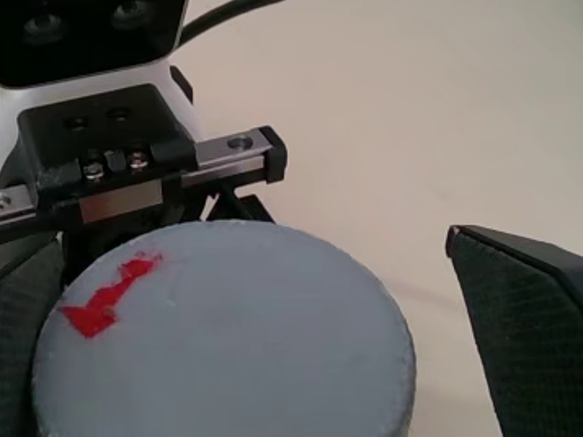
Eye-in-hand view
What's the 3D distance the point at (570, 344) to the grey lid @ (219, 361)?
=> 4.0cm.
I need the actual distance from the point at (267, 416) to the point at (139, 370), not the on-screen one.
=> 1.7cm.
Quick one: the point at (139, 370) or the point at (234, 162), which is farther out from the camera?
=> The point at (234, 162).
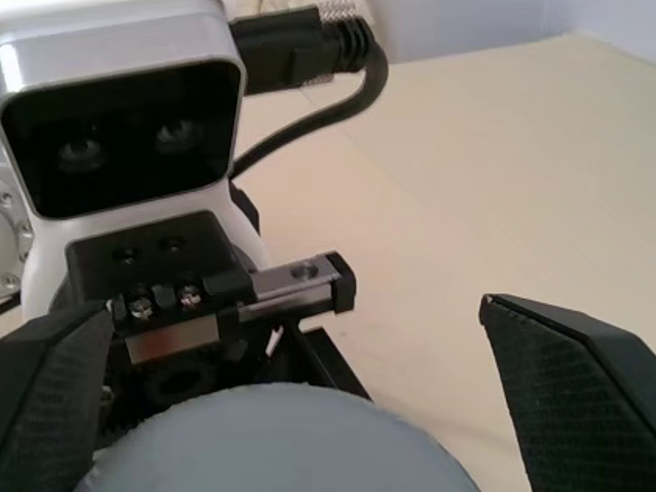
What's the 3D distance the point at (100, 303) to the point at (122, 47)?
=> 4.1cm.
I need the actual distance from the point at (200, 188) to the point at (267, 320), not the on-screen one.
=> 3.2cm.
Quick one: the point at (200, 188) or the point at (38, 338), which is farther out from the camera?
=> The point at (200, 188).
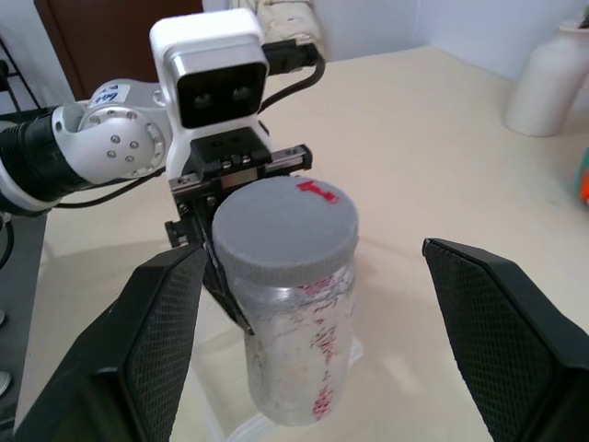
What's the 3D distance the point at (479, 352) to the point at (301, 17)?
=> 142.4cm.
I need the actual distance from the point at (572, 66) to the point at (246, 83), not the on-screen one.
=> 51.4cm.
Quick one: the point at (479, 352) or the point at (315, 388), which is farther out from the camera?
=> The point at (315, 388).
